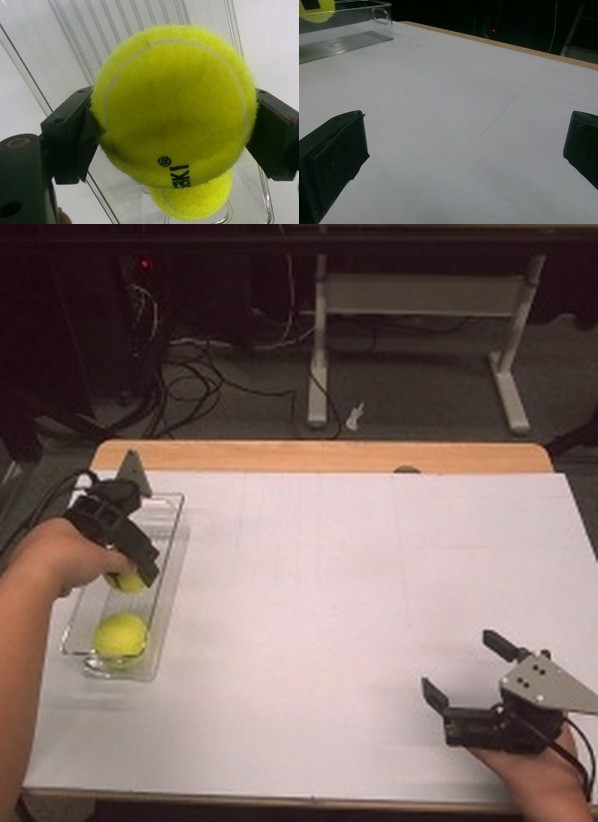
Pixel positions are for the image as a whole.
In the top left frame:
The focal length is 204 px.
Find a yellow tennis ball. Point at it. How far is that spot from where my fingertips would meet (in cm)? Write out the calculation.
Where the fingertips would meet: at (169, 103), depth ≈ 10.8 cm
Yellow tennis ball: at (173, 105), depth ≈ 7.7 cm
Ahead = object depth - fingertip depth = 7.7 - 10.8 = -3.1 cm
Right of the fingertips ≈ 0.0 cm
Down from the fingertips ≈ 0.2 cm
Straight-line distance = sqrt(ahead^2 + right^2 + down^2) = sqrt((-3.1)^2 + 0.0^2 + 0.2^2) = 3.1 cm
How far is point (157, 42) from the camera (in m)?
0.074
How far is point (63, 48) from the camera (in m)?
0.158
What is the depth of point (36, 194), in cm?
5.1
